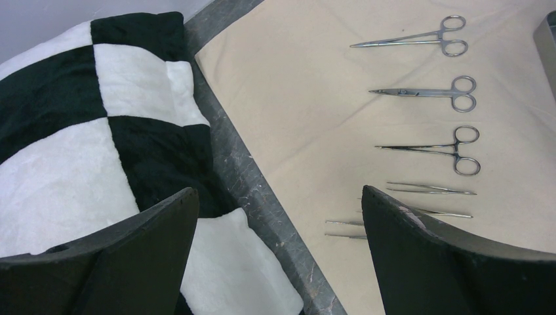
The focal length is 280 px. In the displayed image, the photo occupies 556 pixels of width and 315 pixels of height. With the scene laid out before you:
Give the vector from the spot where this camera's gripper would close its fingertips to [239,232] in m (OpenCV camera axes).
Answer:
(-0.051, 0.073, 0.201)

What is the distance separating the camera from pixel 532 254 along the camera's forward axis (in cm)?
6.5

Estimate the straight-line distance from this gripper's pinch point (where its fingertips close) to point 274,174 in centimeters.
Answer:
27.5

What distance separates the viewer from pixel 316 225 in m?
0.384

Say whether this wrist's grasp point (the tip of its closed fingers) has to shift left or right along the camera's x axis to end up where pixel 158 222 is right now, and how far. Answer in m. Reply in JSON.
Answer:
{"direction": "left", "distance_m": 0.042}

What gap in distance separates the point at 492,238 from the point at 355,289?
0.549ft

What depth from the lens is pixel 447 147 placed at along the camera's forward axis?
36.2 cm

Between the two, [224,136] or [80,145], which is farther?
[224,136]

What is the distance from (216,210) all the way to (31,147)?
208 millimetres

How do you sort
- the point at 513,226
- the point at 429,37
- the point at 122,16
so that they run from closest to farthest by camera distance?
the point at 513,226 < the point at 429,37 < the point at 122,16

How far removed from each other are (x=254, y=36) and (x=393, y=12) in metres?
0.238

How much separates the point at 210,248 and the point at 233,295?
5.2cm

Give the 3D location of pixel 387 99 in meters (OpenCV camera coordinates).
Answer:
(0.150, -0.084, 0.405)

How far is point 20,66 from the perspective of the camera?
1.243 feet

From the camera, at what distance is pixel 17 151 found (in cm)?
30.2

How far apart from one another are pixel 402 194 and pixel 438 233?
11.78 inches

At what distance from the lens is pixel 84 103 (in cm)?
33.1

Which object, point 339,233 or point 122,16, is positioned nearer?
point 339,233

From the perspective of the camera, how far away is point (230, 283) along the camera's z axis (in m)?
0.283

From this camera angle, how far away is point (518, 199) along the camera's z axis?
0.323 meters

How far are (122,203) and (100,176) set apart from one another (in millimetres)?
39

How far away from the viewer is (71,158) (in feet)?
0.957

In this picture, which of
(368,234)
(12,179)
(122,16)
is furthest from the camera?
(122,16)

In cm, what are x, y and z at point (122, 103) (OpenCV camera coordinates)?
(-19.8, -6.8, 34.9)

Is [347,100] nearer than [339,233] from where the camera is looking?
No

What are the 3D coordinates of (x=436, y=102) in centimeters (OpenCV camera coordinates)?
(20.9, -7.5, 38.2)

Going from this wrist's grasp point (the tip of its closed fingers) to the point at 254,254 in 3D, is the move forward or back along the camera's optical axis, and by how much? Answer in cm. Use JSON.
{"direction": "forward", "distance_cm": 19.0}
